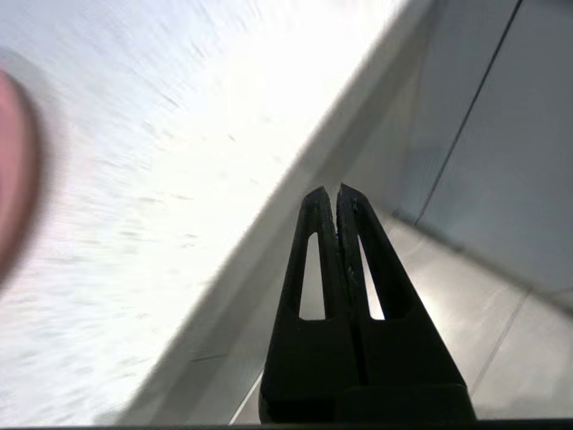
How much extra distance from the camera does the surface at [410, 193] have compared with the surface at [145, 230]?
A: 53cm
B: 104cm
A
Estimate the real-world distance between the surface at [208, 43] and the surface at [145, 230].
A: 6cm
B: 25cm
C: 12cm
C
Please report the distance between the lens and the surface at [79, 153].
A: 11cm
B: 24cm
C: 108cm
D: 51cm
B
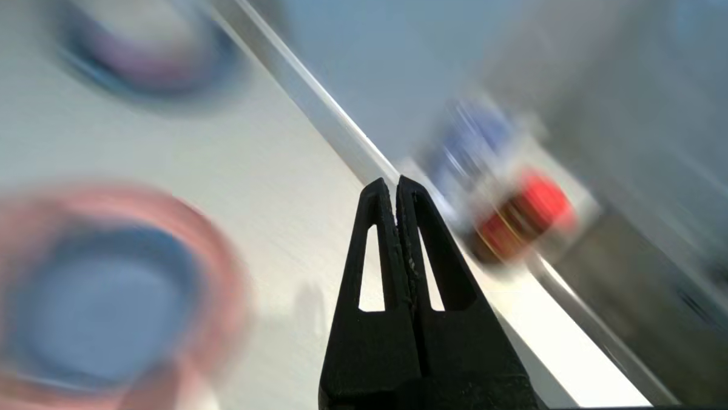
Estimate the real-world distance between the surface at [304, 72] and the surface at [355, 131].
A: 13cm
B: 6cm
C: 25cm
A
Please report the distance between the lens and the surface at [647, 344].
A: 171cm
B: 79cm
B
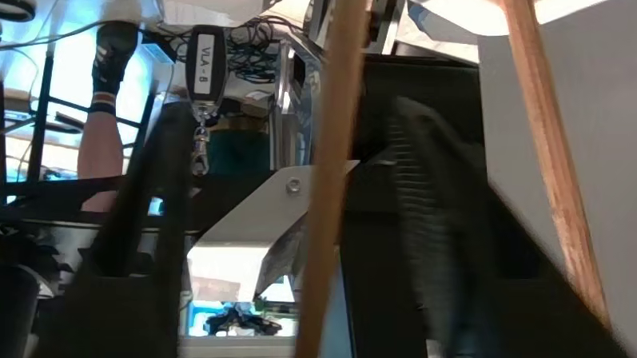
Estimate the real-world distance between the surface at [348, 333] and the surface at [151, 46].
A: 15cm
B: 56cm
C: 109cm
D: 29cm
C
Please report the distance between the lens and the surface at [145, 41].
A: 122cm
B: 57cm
A
